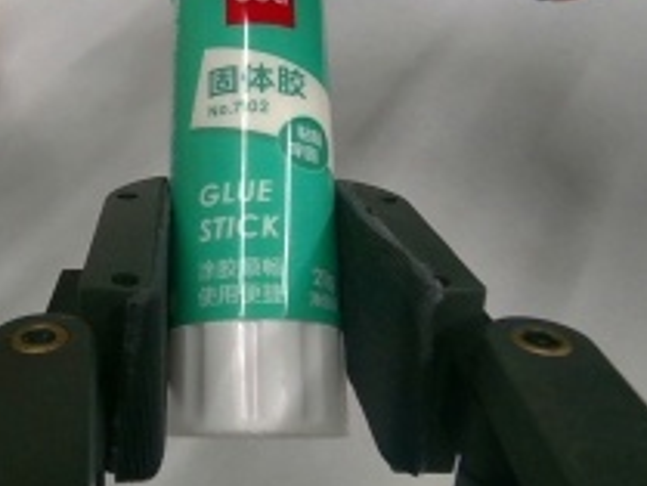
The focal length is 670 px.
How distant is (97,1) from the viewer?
0.20 m

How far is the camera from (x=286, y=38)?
8.9cm

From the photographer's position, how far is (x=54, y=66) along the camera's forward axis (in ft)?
0.59

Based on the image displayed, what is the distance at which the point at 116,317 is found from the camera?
0.228 ft

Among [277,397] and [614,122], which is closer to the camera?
[277,397]

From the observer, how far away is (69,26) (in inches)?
7.48

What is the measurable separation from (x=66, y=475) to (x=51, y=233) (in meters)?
0.12

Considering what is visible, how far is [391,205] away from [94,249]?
39 millimetres

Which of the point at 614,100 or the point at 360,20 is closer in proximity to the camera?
the point at 360,20

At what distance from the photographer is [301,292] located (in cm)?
8.4

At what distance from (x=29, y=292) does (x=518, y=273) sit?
13.2 centimetres

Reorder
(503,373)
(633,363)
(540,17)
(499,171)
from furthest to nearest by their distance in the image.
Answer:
(540,17) → (499,171) → (633,363) → (503,373)

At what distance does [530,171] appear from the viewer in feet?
0.73

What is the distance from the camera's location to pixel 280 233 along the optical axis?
0.08 m

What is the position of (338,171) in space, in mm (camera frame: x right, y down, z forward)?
(4, -20, 197)

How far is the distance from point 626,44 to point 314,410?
250mm

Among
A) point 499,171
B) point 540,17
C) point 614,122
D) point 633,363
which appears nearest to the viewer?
point 633,363

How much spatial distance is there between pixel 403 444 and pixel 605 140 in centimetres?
19.2

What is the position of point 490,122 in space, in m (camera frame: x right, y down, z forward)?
(0.053, -0.039, 0.230)

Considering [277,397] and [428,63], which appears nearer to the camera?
[277,397]

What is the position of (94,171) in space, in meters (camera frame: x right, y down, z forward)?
(-0.060, -0.019, 0.168)

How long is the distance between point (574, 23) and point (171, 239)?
240 mm

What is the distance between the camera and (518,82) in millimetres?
247
